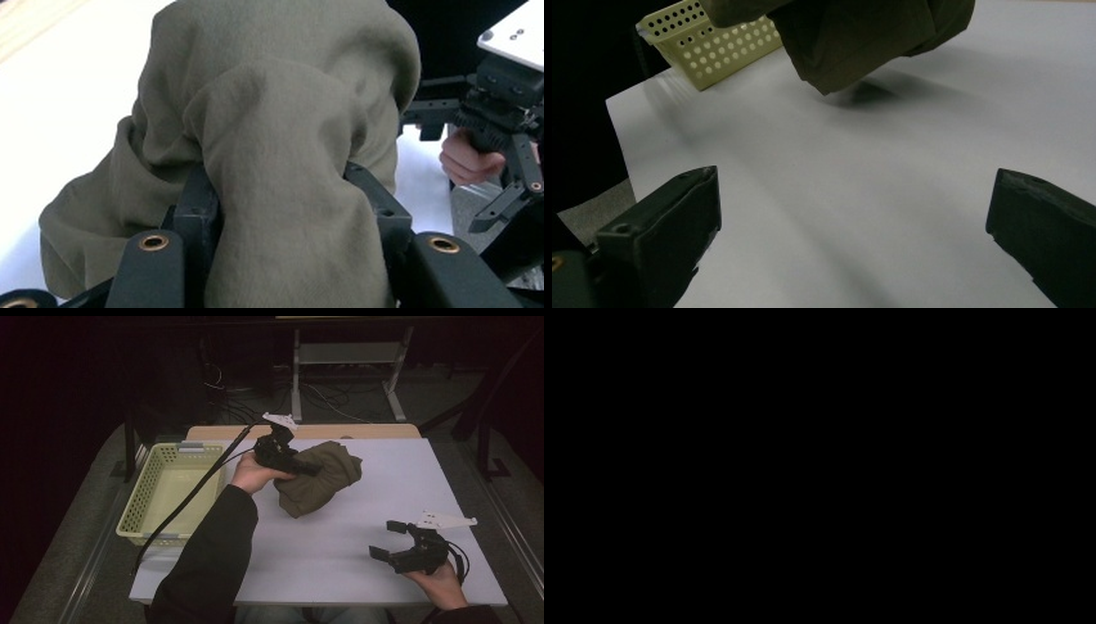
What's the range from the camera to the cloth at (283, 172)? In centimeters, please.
7.4 centimeters.
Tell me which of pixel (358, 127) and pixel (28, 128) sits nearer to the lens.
Pixel (358, 127).
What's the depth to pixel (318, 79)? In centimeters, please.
8.6 centimeters.
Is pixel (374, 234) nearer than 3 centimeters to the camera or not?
Nope.
